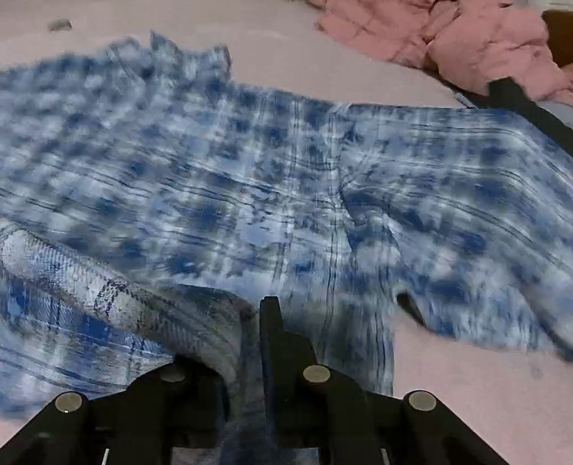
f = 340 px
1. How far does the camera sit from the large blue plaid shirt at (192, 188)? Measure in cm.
It's roughly 27 cm from the lens.
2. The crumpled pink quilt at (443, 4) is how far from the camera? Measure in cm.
The depth is 58 cm.
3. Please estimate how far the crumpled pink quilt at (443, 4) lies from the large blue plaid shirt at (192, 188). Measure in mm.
I get 700 mm.
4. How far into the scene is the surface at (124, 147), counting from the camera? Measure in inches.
Roughly 11 in from the viewpoint.
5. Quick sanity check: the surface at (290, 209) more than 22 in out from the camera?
no
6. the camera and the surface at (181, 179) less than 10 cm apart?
no
